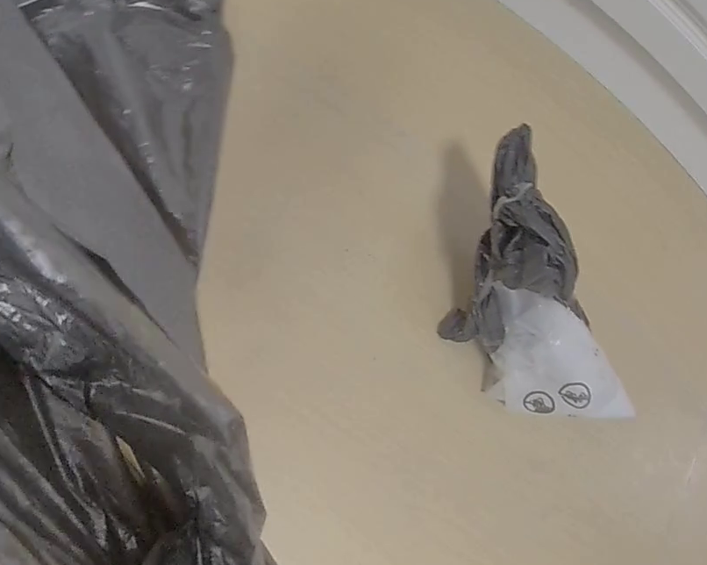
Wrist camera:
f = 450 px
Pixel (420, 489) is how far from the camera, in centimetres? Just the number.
35.3
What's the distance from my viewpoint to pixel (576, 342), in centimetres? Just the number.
33.6
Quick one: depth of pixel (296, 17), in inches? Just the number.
16.3
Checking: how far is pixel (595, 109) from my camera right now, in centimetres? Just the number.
52.3
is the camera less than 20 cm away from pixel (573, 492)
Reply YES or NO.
NO
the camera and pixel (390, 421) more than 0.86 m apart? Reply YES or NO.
NO
